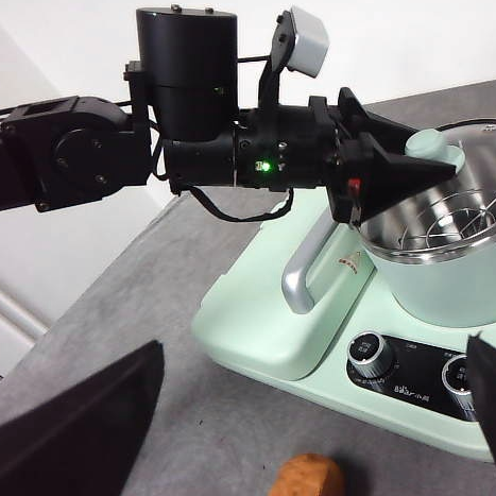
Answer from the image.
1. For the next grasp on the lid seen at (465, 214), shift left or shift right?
right
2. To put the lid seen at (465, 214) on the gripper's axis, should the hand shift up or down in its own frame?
down
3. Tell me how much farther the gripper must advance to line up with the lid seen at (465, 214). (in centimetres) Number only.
27.6
